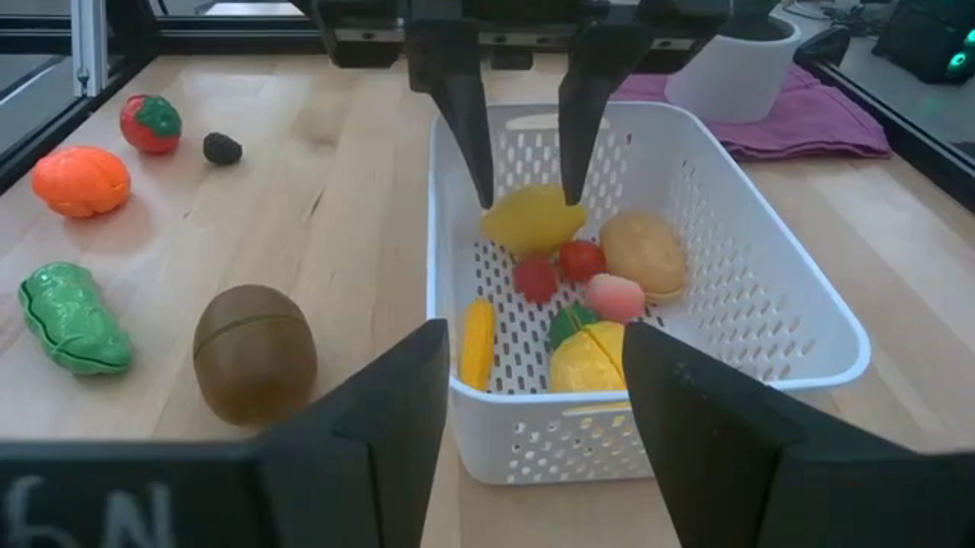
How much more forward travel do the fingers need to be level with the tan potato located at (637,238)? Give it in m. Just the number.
0.177
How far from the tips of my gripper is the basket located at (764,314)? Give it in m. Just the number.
0.159
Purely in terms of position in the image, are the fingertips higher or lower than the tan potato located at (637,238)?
lower
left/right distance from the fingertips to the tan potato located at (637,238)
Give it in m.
right by 0.076
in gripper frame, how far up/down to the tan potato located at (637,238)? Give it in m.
down by 0.027
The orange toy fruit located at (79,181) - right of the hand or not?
no
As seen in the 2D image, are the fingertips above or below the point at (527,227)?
below
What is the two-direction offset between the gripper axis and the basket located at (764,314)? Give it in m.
right by 0.114, down by 0.040
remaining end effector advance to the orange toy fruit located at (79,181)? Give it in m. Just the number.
0.229
